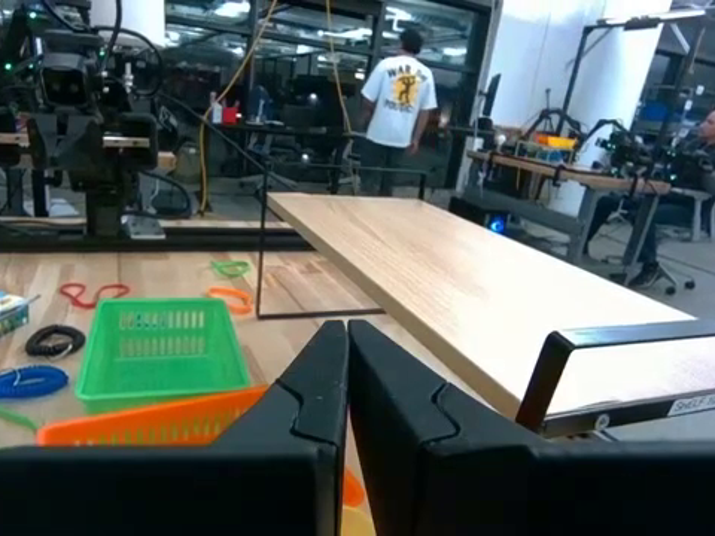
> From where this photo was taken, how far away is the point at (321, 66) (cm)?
439.3 centimetres.
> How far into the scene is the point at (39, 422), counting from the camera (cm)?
33.6 centimetres.
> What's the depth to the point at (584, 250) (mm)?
3389 millimetres.
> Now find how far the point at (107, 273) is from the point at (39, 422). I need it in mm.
309 millimetres.
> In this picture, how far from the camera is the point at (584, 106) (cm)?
412.0 centimetres.
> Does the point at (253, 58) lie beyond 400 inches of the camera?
No.
